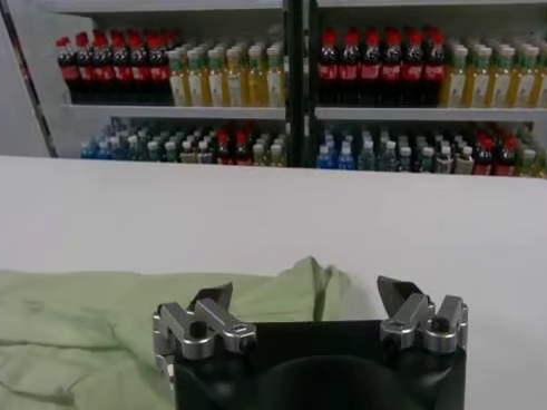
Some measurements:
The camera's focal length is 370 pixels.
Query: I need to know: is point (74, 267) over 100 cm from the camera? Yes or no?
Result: No.
